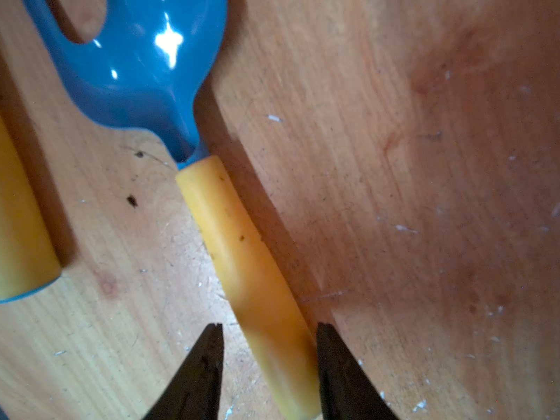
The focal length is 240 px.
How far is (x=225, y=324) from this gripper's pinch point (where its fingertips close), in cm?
3.2

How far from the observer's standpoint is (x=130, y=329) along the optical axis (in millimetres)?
122

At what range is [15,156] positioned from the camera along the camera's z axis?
0.096m

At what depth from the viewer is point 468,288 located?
0.100m

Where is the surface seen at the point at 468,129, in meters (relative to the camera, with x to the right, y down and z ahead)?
(0.068, -0.027, 0.086)

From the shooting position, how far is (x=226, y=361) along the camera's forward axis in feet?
0.396

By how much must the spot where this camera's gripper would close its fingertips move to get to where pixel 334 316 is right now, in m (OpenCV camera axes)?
(0.026, -0.004, 0.013)

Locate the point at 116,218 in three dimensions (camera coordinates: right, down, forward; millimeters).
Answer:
(-76, 4, 107)

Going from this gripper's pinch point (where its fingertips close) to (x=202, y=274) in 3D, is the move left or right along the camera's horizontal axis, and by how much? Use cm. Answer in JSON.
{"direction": "left", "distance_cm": 3.5}

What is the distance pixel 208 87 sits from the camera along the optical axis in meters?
0.090

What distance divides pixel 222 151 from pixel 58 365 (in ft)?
0.499

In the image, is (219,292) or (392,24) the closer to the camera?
(392,24)

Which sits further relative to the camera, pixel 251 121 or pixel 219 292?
pixel 219 292

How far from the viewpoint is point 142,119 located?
0.087 metres

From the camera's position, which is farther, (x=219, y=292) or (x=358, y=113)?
(x=219, y=292)

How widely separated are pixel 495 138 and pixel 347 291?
0.077 metres

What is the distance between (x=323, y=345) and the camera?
8.2 cm

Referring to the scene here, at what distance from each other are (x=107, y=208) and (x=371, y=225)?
11.7cm

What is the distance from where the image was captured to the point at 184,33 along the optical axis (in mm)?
79

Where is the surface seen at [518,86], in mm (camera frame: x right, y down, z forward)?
(81, -39, 81)

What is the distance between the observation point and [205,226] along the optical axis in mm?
83

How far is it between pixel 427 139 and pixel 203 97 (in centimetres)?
8.6

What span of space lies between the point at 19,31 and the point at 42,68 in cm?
1.5

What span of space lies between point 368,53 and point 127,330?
161 mm

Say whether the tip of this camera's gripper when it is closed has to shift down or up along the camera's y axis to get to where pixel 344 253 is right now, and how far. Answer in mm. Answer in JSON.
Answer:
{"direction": "up", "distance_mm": 32}
